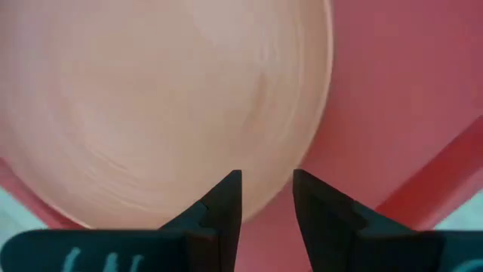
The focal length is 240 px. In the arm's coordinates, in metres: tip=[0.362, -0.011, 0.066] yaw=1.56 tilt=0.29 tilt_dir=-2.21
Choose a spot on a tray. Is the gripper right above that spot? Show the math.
Tray: at (392, 106)
Spot straight below the gripper: (277, 151)
Error right in the image: about 0.069 m
Error up in the image: about 0.030 m
Image right, in the arm's axes = (cos(yaw), sin(yaw)) = (cos(1.56), sin(1.56)) = (0.011, 1.000)
Image up, in the arm's axes = (-sin(yaw), cos(yaw)) = (-1.000, 0.011)
Move = error right * image right + error up * image up = 0.069 * (0.011, 1.000) + 0.030 * (-1.000, 0.011) = (-0.029, 0.069) m
Target = tip + move = (0.362, -0.011) + (-0.029, 0.069) = (0.333, 0.058) m
Distance to move = sqrt((-0.029)^2 + 0.069^2) = 0.075 m
Lined up (within 0.02 m)? 0.075 >= 0.02, so no
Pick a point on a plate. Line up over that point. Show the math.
Plate: at (151, 98)
Spot straight below the gripper: (277, 151)
Error right in the image: about -0.088 m
Error up in the image: about 0.033 m
Image right, in the arm's axes = (cos(yaw), sin(yaw)) = (cos(1.56), sin(1.56)) = (0.011, 1.000)
Image up, in the arm's axes = (-sin(yaw), cos(yaw)) = (-1.000, 0.011)
Move = error right * image right + error up * image up = -0.088 * (0.011, 1.000) + 0.033 * (-1.000, 0.011) = (-0.034, -0.088) m
Target = tip + move = (0.362, -0.011) + (-0.034, -0.088) = (0.328, -0.099) m
Distance to move = sqrt((-0.034)^2 + (-0.088)^2) = 0.094 m
Lined up to begin with (within 0.02 m)? 0.094 >= 0.02, so no
